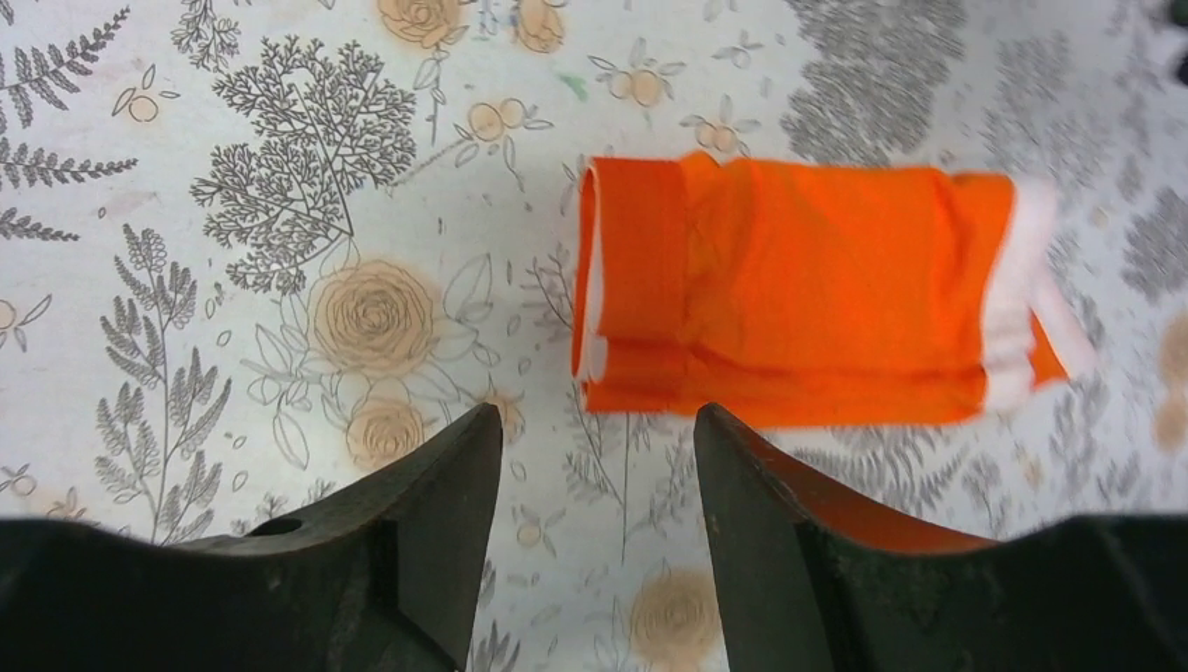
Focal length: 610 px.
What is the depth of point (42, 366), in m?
0.180
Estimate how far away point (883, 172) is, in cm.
24.6
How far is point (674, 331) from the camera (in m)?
0.201
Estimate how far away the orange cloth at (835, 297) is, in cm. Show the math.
True size ≈ 10.3 cm
Endpoints: (827, 425), (844, 168)
Apparent size = sqrt((844 - 827)^2 + (425 - 168)^2) = 258 px
Distance = focal length * true size / apparent size = 610 * 10.3 / 258 = 24.4 cm
